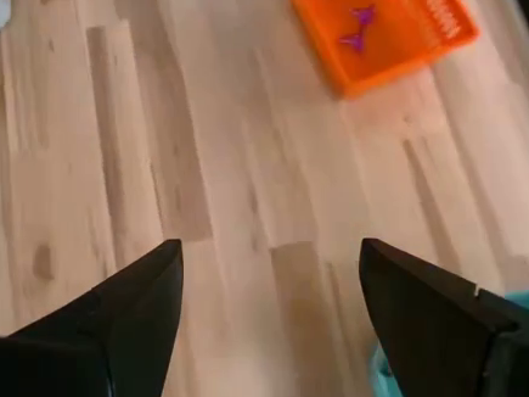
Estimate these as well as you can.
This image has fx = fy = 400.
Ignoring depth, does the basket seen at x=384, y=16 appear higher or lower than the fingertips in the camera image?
higher
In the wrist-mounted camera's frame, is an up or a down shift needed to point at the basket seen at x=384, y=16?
up
